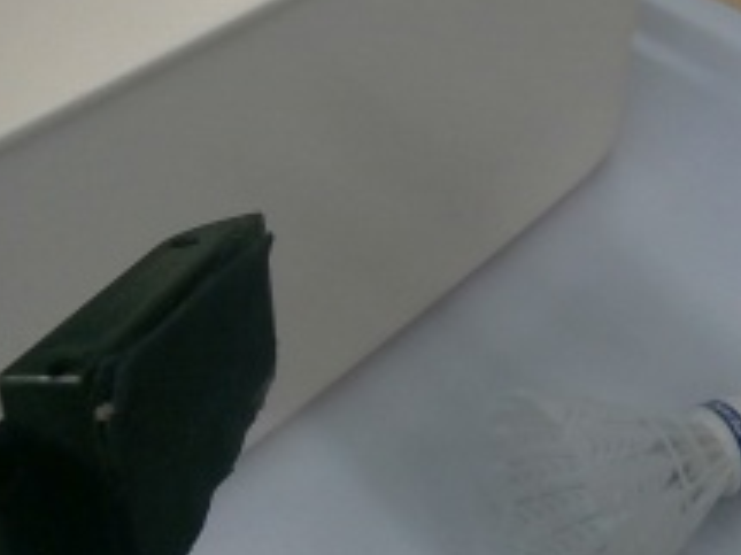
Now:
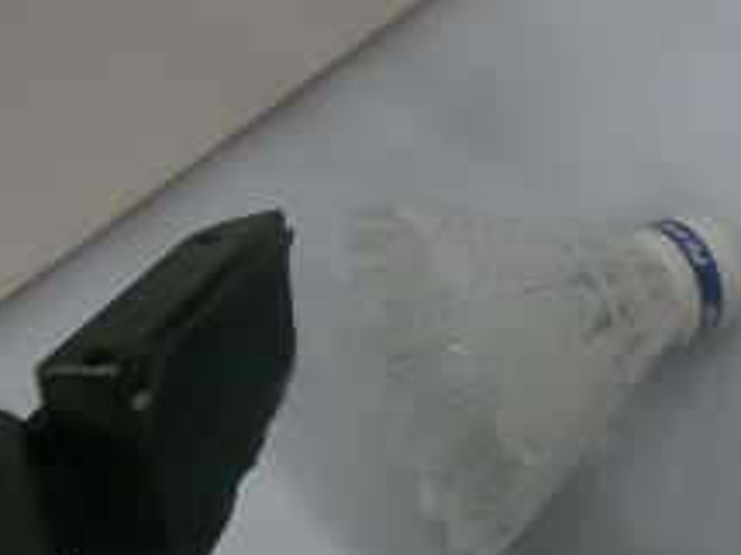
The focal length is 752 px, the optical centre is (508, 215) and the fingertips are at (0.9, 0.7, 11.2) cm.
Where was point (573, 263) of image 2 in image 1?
[650, 437]
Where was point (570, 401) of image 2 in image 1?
[652, 536]
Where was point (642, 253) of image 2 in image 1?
[699, 427]
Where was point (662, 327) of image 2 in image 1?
[716, 482]
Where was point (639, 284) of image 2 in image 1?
[697, 450]
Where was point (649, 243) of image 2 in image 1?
[704, 419]
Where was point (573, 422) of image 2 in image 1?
[654, 554]
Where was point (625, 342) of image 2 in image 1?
[689, 494]
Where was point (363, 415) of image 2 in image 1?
[494, 546]
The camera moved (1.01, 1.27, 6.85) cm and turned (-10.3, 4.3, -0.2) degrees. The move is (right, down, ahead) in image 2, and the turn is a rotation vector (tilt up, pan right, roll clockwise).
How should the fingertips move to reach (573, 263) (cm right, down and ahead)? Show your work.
Same point in image 1: (650, 437)
Lens distortion: small
Without the rotation = (650, 437) rotated by (10.3, -4.3, 0.2) degrees = (588, 295)
Shift in y = 295 - 263 = 32 px
Pixels from centre = 295 - 215 = 80 px
Depth = (focal length * move down - pixels from centre * move ahead) / shift = (752 * 1.27 - 80 * 6.85) / 32 = (955.04 - 548) / 32 = 407.04 / 32 = 12.7 cm
Right of the camera = (x - centre x) * depth / focal length = (573 - 508) * 12.7 / 752 = 1.1 cm
Down from the camera = (y - centre y) * depth / focal length = (263 - 215) * 12.7 / 752 = 0.8 cm
From the fingertips = (right, down, depth) - fingertips = (1.1, 0.8, 12.7) - (0.9, 0.7, 11.2) = (0.2, 0.1, 1.5) cm
Between the fingers? maybe
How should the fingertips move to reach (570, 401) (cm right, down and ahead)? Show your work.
Same point in image 1: (652, 536)
Lens distortion: small
Without the rotation = (652, 536) rotated by (10.3, -4.3, 0.2) degrees = (587, 384)
Shift in x = 587 - 570 = 17 px
Pixels from centre = 587 - 508 = 79 px
Depth = (focal length * move right - pixels from centre * move ahead) / shift = (752 * 1.01 - 79 * 6.85) / 17 = (759.52 - 541.15) / 17 = 218.37 / 17 = 12.8 cm
Right of the camera = (x - centre x) * depth / focal length = (570 - 508) * 12.8 / 752 = 1.1 cm
Down from the camera = (y - centre y) * depth / focal length = (401 - 215) * 12.8 / 752 = 3.2 cm
From the fingertips = (right, down, depth) - fingertips = (1.1, 3.2, 12.8) - (0.9, 0.7, 11.2) = (0.2, 2.5, 1.6) cm
Between the fingers? no
